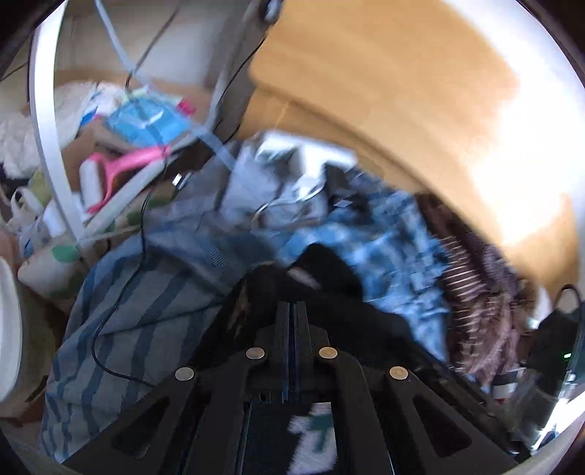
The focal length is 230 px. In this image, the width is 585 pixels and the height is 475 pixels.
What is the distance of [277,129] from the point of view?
0.39 m

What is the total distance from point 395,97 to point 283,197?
0.826 ft

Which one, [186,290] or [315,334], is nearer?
[315,334]

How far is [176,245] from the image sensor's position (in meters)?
0.19

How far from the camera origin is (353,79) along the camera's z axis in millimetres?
276

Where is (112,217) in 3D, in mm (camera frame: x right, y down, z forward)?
(-272, -46, 262)

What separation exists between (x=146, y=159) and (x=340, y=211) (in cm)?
35.6

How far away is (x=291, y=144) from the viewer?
321mm

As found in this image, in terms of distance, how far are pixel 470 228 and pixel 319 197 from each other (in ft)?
1.16

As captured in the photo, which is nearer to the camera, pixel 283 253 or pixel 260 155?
pixel 283 253

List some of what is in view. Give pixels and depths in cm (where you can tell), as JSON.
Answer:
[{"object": "pink roller", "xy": [124, 164], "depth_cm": 29.9}, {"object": "black knitted garment", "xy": [329, 270]}]

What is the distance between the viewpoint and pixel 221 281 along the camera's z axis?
19.6 cm

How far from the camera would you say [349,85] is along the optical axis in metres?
0.29

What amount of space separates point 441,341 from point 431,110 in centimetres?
40.3

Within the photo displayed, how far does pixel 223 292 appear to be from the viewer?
0.633 feet

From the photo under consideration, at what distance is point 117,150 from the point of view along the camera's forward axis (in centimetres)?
32.2

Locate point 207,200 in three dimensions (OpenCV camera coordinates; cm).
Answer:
(-9.8, -5.5, 24.8)

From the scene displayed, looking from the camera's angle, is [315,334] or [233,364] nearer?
[233,364]
